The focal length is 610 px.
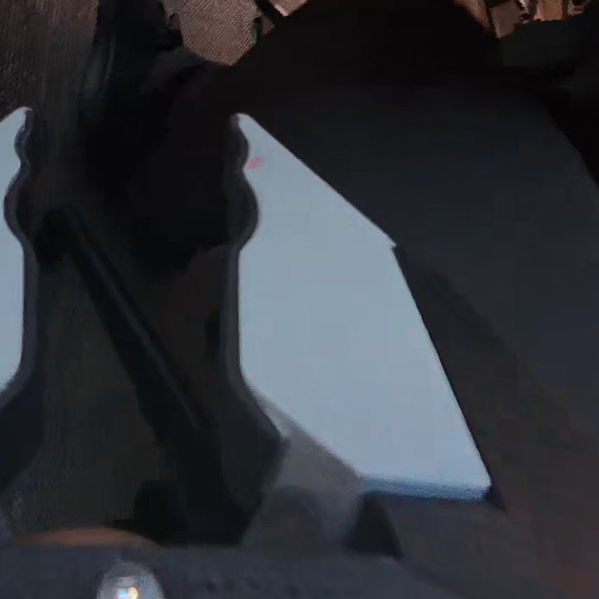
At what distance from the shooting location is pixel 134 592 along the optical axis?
0.185ft

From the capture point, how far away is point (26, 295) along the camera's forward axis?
0.256 ft

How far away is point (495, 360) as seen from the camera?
87mm

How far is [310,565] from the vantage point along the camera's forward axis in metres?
0.060

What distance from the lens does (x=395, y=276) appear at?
9.5cm

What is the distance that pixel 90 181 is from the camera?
75.5cm

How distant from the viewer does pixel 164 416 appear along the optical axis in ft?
2.055

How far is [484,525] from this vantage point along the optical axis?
71 mm
